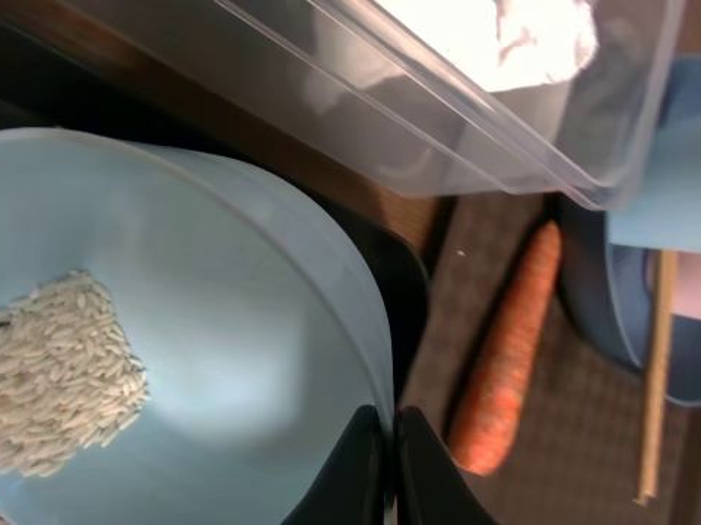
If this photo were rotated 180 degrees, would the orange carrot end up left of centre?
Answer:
Yes
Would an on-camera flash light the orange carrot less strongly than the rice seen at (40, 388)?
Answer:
Yes
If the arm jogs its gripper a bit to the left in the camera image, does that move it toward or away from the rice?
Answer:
Toward
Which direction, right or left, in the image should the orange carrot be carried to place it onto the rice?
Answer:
Left
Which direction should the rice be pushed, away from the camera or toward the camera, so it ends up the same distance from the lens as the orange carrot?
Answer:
Away from the camera
